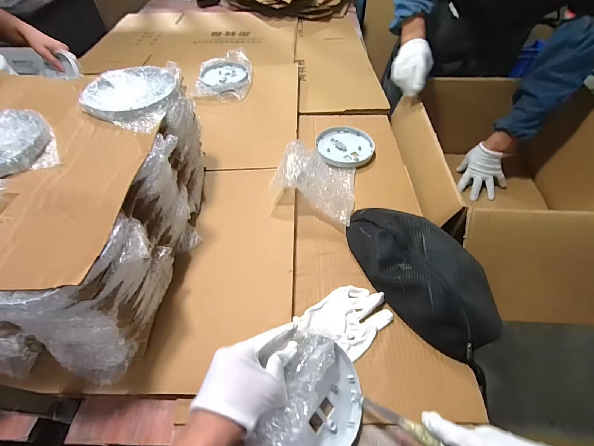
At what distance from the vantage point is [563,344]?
41.33 inches

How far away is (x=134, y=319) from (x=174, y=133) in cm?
27.9

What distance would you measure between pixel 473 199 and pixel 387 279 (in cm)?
56.3

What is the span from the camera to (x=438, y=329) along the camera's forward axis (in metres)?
0.410

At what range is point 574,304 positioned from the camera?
526 millimetres

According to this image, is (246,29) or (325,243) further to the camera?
(246,29)

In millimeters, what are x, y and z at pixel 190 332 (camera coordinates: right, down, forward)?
(-156, 160, 419)

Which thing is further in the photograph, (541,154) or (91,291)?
(541,154)

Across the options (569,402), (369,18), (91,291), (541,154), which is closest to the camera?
(91,291)

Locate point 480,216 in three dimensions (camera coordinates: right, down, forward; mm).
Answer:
(309, -12, 483)

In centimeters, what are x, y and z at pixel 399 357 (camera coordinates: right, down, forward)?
(14.7, 19.3, 41.2)

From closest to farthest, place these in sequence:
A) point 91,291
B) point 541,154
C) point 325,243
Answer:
point 91,291 → point 325,243 → point 541,154

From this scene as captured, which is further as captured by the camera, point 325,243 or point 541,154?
point 541,154

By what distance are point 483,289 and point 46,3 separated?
179.9 centimetres

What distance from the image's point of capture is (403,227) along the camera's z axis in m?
0.477

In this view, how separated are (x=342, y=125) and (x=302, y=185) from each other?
295 mm

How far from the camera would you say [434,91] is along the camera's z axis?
2.661 ft

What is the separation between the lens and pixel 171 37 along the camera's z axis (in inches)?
40.52

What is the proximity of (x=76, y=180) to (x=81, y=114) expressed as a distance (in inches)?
5.24

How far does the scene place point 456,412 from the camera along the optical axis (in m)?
0.374

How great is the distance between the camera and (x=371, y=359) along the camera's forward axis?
40.9 centimetres

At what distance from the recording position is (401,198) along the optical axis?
0.596 meters

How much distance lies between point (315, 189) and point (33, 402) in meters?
0.458
